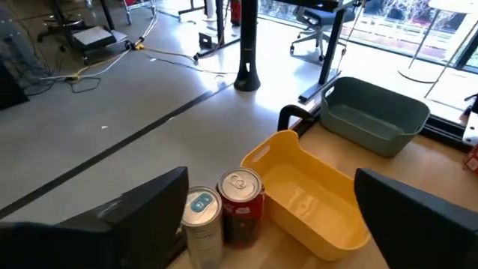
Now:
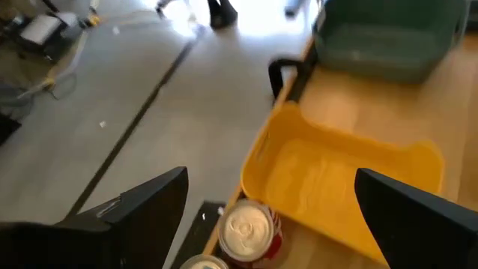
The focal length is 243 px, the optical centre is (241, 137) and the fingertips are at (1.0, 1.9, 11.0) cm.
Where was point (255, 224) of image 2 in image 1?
[248, 183]
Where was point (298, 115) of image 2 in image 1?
[296, 142]
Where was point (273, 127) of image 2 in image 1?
[274, 142]
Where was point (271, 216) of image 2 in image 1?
[261, 182]
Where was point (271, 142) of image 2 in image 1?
[268, 154]
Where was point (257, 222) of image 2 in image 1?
[249, 182]
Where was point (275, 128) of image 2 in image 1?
[275, 144]
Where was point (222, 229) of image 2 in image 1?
[222, 179]
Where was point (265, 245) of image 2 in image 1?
[251, 197]
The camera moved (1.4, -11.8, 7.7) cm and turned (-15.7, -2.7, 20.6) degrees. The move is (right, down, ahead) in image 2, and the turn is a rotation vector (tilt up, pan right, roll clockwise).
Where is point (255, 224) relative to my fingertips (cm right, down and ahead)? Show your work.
Same point in image 1: (248, 183)
Lens distortion: small
Corrected for the turn = (248, 183) rotated by (15.7, 2.7, -20.6) degrees = (263, 110)
Shift in y = 110 - 224 = -114 px
Pixels from centre = 110 - 137 = -27 px
Depth = (focal length * move down - pixels from centre * move ahead) / shift = (243 * (-11.8) - (-27) * 7.7) / (-114) = (-2867.4 - (-207.9)) / (-114) = -2659.5 / (-114) = 23.3 cm
Right of the camera = (x - centre x) * depth / focal length = (255 - 241) * 23.3 / 243 = 1.3 cm
Down from the camera = (y - centre y) * depth / focal length = (224 - 137) * 23.3 / 243 = 8.3 cm
Offset = (right, down, depth) - fingertips = (1.3, 8.3, 23.3) - (1.0, 1.9, 11.0) = (0.3, 6.4, 12.3) cm
Between the fingers? no
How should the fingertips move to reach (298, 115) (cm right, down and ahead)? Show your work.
Same point in image 1: (296, 142)
Lens distortion: small
Corrected for the turn = (296, 142) rotated by (15.7, 2.7, -20.6) degrees = (297, 52)
Shift in y = 52 - 115 = -63 px
Pixels from centre = 52 - 137 = -85 px
Depth = (focal length * move down - pixels from centre * move ahead) / shift = (243 * (-11.8) - (-85) * 7.7) / (-63) = (-2867.4 - (-654.5)) / (-63) = -2212.9 / (-63) = 35.1 cm
Right of the camera = (x - centre x) * depth / focal length = (298 - 241) * 35.1 / 243 = 8.2 cm
Down from the camera = (y - centre y) * depth / focal length = (115 - 137) * 35.1 / 243 = -3.2 cm
Offset = (right, down, depth) - fingertips = (8.2, -3.2, 35.1) - (1.0, 1.9, 11.0) = (7.2, -5.1, 24.1) cm
Between the fingers? no
